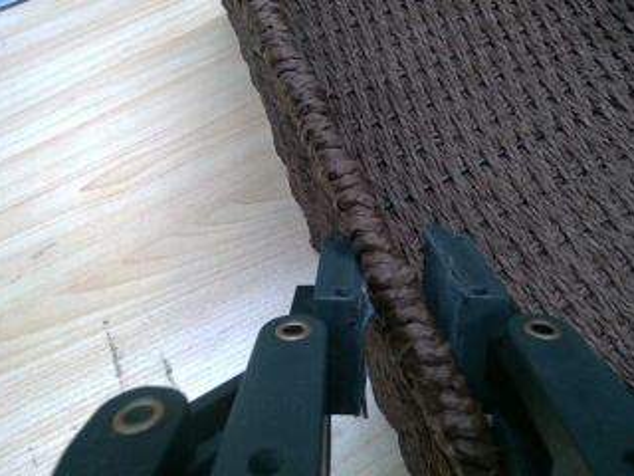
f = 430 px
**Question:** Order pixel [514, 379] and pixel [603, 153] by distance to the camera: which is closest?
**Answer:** Pixel [514, 379].

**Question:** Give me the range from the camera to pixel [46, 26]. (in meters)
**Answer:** 0.310 m.

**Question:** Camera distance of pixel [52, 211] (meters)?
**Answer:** 0.246 m.

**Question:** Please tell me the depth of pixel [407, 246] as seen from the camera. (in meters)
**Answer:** 0.196 m.

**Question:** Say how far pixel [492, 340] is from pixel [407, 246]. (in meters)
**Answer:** 0.121 m.

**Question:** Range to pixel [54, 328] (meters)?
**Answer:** 0.216 m.

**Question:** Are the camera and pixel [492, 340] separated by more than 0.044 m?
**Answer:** Yes.

